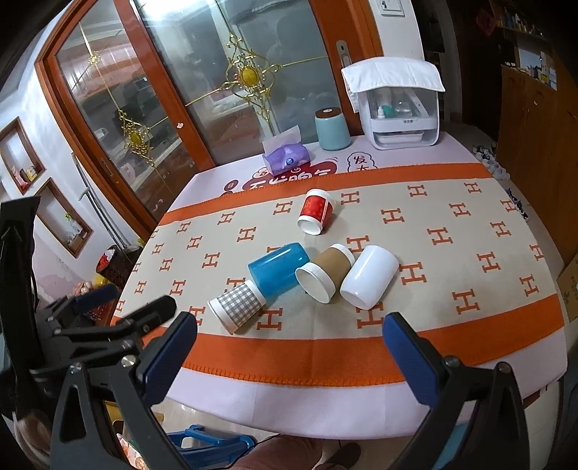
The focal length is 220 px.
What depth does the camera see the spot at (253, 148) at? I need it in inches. approx. 33.9 inches
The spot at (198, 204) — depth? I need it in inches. approx. 28.3 inches
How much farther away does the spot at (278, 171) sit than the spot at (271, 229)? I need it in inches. approx. 5.7 inches
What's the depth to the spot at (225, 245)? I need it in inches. approx. 21.0 inches
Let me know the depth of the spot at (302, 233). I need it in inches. approx. 18.9 inches
